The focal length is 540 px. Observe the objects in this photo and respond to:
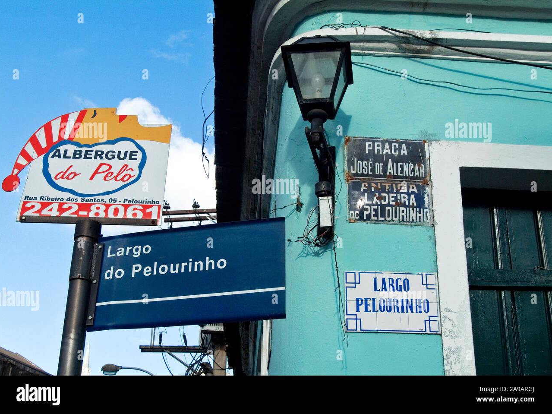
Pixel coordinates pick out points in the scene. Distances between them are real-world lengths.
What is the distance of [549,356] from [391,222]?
1.42 m

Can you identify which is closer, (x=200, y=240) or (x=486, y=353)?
(x=200, y=240)

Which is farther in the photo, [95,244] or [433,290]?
[433,290]

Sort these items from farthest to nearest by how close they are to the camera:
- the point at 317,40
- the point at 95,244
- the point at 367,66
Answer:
the point at 367,66 > the point at 317,40 > the point at 95,244

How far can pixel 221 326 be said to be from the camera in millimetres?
15045

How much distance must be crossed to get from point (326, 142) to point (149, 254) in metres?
1.26

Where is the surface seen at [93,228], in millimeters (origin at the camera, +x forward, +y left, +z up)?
(2870, 971, -115)

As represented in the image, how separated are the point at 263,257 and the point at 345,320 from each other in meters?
0.87

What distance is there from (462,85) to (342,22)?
3.39 feet

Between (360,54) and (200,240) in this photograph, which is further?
(360,54)

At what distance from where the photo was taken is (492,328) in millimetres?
3721

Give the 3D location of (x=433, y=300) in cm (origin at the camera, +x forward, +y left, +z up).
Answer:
(341, -100, -59)

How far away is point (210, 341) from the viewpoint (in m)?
17.1

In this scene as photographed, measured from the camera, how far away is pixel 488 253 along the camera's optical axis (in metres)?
3.90

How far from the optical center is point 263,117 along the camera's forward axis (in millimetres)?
5594

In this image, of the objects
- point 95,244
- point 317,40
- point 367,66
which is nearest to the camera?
point 95,244

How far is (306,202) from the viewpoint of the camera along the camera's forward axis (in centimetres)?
376

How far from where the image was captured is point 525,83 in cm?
412

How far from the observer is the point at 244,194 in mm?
7183

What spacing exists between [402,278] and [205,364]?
1509cm

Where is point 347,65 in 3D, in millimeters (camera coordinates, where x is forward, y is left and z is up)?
(3358, -444, 879)

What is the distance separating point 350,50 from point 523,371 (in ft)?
7.90

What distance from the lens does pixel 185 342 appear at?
57.1 ft
